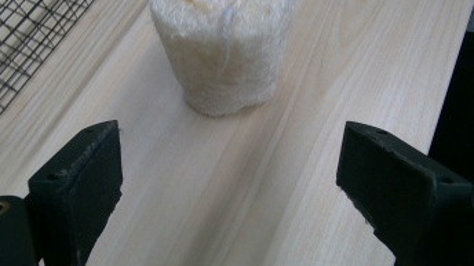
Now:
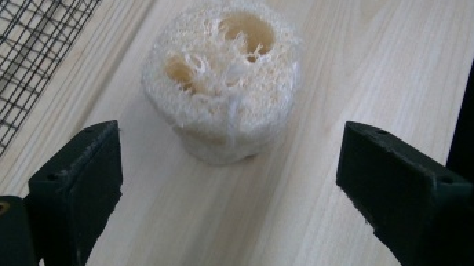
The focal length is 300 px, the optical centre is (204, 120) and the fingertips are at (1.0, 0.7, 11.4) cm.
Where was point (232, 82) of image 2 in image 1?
[230, 2]
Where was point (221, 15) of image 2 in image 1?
out of view
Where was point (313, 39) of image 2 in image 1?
[312, 14]
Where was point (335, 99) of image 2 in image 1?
[330, 67]
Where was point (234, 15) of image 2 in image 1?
out of view
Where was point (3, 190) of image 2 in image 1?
[10, 132]
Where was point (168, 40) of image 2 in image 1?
out of view
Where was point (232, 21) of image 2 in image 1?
out of view
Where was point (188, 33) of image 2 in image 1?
out of view
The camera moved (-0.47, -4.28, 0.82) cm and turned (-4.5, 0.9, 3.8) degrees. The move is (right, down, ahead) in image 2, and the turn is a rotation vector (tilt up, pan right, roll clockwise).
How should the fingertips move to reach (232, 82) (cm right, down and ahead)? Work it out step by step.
Match in image 1: (230, 2)
Lens distortion: small
With the camera's turn undone = (230, 2) rotated by (4.5, -0.9, -3.8) degrees = (217, -27)
Disparity in y = -27 - 82 = -109 px
Pixels from centre = -27 - 120 = -147 px
Depth = (focal length × move down - pixels from centre × move ahead) / disparity = (300 × (-4.28) - (-147) × 0.82) / (-109) = (-1284 - (-120.54)) / (-109) = -1163.46 / (-109) = 10.7 cm
Right of the camera = (x - centre x) × depth / focal length = (232 - 204) × 10.7 / 300 = 1.0 cm
Down from the camera = (y - centre y) × depth / focal length = (82 - 120) × 10.7 / 300 = -1.4 cm
Offset = (right, down, depth) - fingertips = (1.0, -1.4, 10.7) - (1.0, 0.7, 11.4) = (0.0, -2.1, -0.7) cm
Between the fingers? no
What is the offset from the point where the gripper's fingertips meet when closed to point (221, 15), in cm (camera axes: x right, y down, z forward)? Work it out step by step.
Match in image 1: out of view, so can't triangulate
Estimated depth ≈ 11.9 cm
Right of the camera = (x - centre x) × depth / focal length = (221 - 204) × 11.9 / 300 = 0.7 cm
Down from the camera = (y - centre y) × depth / focal length = (15 - 120) × 11.9 / 300 = -4.2 cm
Offset = (right, down, depth) - fingertips = (0.7, -4.2, 11.9) - (1.0, 0.7, 11.4) = (-0.3, -4.9, 0.5) cm
Between the fingers? no
